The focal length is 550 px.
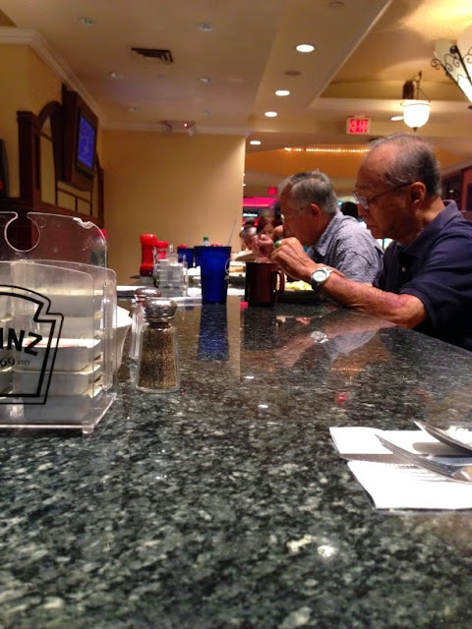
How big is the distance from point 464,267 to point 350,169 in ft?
33.6

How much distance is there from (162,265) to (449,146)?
6952mm

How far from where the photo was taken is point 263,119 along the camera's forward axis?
23.6 feet

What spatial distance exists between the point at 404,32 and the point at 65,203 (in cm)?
370

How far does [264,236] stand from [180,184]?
202 inches

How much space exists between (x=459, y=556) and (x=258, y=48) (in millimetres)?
4676

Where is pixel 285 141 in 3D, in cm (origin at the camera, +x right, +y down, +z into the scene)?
(71, -250, 784)

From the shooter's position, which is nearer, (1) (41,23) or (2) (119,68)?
(1) (41,23)

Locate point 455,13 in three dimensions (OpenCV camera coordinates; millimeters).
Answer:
(1903, -2609, 4723)

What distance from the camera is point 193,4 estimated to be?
3645 mm

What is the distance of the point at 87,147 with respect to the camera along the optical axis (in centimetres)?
580

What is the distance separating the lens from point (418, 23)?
16.0ft

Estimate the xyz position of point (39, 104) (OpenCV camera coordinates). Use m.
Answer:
(-1.68, -1.80, 4.68)

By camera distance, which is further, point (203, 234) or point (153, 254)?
point (203, 234)

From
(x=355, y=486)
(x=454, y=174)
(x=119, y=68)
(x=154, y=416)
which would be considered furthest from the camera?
(x=454, y=174)

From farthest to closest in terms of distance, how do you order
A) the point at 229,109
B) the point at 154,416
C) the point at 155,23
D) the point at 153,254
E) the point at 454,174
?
the point at 454,174 > the point at 229,109 > the point at 155,23 > the point at 153,254 > the point at 154,416

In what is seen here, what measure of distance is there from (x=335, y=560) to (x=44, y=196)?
508cm

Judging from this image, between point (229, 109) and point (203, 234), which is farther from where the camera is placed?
point (203, 234)

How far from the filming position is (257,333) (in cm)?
124

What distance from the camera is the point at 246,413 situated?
2.11ft

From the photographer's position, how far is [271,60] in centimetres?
501

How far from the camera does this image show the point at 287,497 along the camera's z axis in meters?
0.42

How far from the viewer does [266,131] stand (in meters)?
7.29
